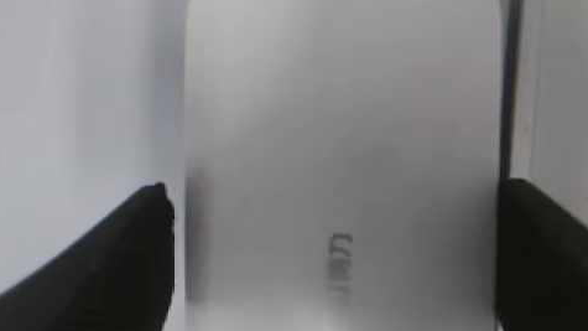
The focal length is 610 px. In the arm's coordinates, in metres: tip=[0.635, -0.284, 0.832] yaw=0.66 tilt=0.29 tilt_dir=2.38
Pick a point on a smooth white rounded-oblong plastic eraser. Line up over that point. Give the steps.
Smooth white rounded-oblong plastic eraser: at (344, 194)
Where the gripper would land: (329, 222)
Offset right in the picture ≈ 0.003 m
Offset up in the picture ≈ 0.008 m
Picture right, in the arm's axes = (cos(yaw), sin(yaw)) = (cos(0.66), sin(0.66)) = (0.790, 0.613)
Picture up, in the arm's axes = (-sin(yaw), cos(yaw)) = (-0.613, 0.790)
Move = offset right * picture right + offset up * picture up = 0.003 * (0.790, 0.613) + 0.008 * (-0.613, 0.790) = (-0.003, 0.008) m
New position = tip + move = (0.635, -0.284) + (-0.003, 0.008) = (0.632, -0.276) m
Distance to move = sqrt((-0.003)^2 + 0.008^2) = 0.009 m
Lined up already (within 0.02 m)? 0.009 < 0.02, so yes
